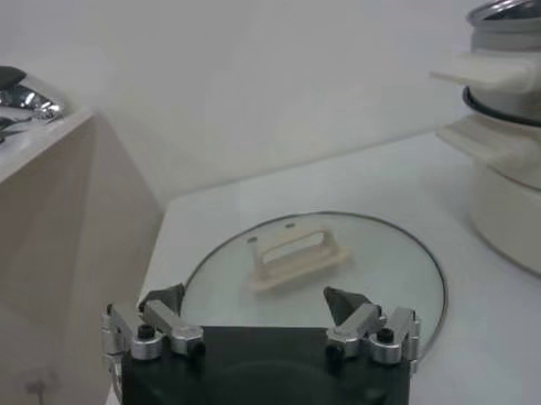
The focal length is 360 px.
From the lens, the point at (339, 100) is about 63.8 cm away.
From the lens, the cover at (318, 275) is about 41.0 cm away.
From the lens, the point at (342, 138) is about 67.0 cm away.
